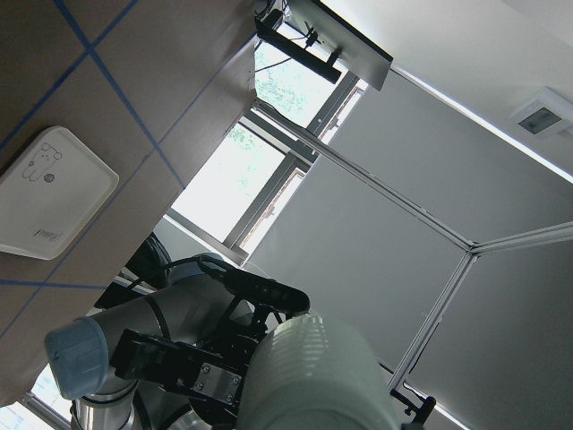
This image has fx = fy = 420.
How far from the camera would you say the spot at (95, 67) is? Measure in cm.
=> About 63 cm.
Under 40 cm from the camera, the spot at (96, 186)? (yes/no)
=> No.
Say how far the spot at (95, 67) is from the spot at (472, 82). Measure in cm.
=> About 248 cm.
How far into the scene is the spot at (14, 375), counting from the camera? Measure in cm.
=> About 108 cm.
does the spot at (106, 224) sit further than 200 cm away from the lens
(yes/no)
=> No.
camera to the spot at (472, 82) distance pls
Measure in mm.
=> About 2564 mm.
